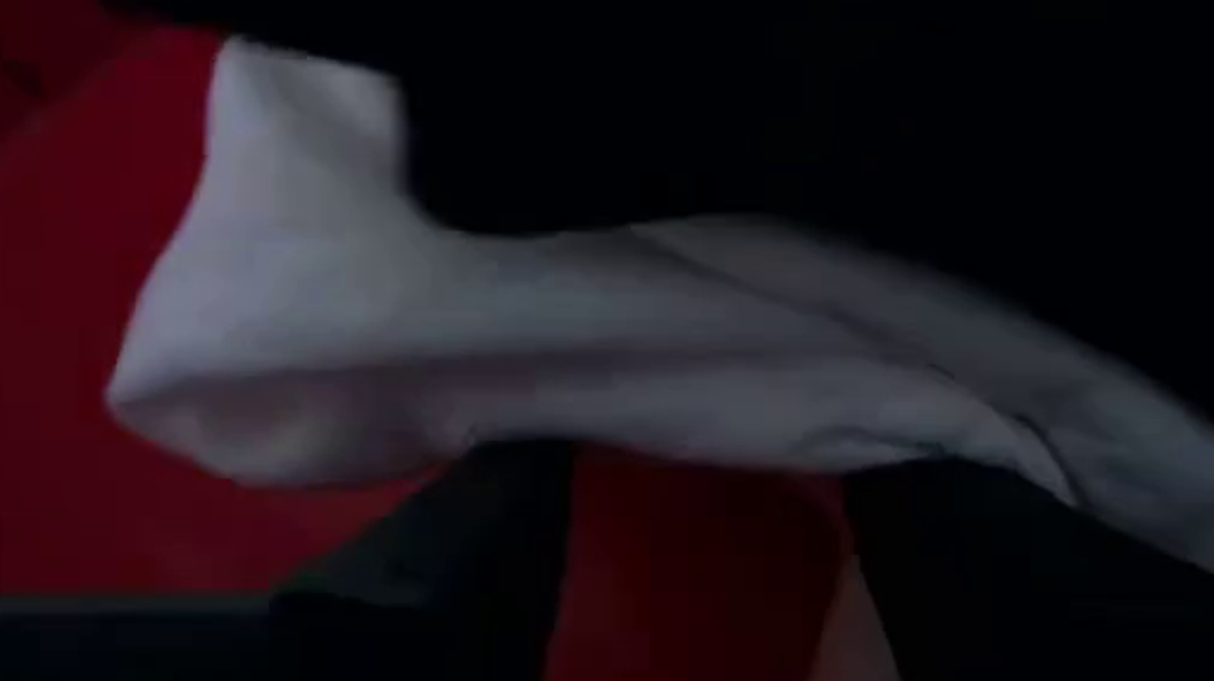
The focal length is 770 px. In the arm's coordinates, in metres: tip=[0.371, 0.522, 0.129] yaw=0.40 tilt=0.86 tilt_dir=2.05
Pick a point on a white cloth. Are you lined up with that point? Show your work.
White cloth: at (360, 341)
Spot straight below the gripper: (727, 439)
Gap right in the picture ≈ -0.040 m
Gap up in the picture ≈ 0.002 m
Picture right, in the arm's axes = (cos(yaw), sin(yaw)) = (cos(0.40), sin(0.40)) = (0.921, 0.389)
Picture up, in the arm's axes = (-sin(yaw), cos(yaw)) = (-0.389, 0.921)
Move = gap right * picture right + gap up * picture up = -0.040 * (0.921, 0.389) + 0.002 * (-0.389, 0.921) = (-0.038, -0.014) m
Target = tip + move = (0.371, 0.522) + (-0.038, -0.014) = (0.333, 0.508) m
Length of the move = sqrt((-0.038)^2 + (-0.014)^2) = 0.040 m
Lined up (within 0.02 m)? 0.040 >= 0.02, so no
